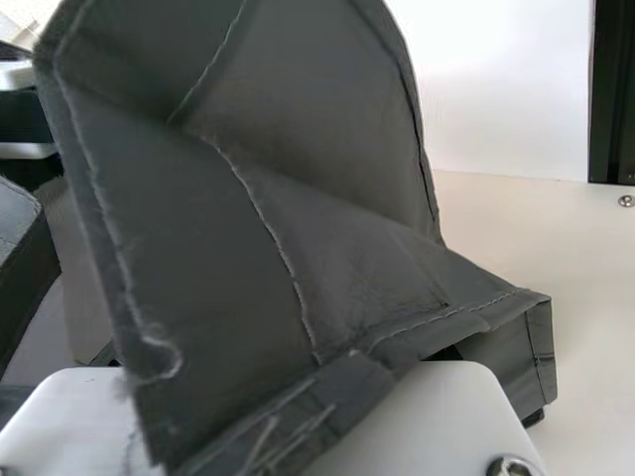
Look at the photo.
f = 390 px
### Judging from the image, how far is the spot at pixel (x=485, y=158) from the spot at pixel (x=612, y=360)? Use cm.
Looks like 24 centimetres.

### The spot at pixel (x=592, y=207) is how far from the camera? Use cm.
39 centimetres or so.

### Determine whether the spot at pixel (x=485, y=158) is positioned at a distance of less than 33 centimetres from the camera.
no

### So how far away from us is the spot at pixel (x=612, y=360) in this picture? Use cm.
About 32 centimetres from the camera.

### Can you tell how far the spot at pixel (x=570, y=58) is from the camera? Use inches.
Somewhere near 12 inches.

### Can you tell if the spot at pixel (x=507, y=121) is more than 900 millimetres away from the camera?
no

